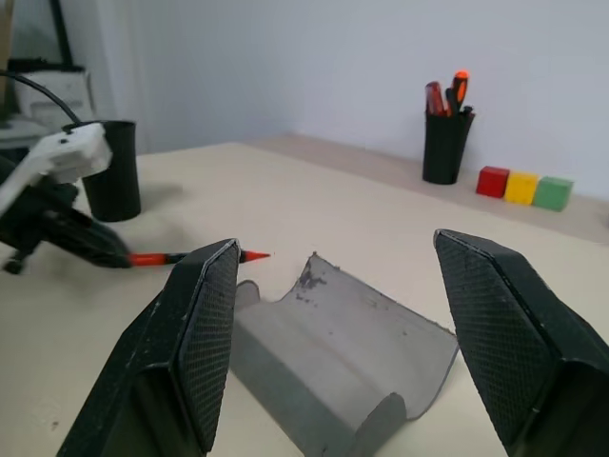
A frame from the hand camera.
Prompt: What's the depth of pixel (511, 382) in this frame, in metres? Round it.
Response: 0.07 metres

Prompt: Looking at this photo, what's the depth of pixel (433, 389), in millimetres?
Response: 227 millimetres

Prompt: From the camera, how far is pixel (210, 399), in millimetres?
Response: 72 millimetres

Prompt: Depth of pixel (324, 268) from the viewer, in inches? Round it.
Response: 12 inches

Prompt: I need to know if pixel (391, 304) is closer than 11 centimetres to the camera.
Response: No

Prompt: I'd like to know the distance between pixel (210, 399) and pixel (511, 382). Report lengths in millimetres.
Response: 56 millimetres

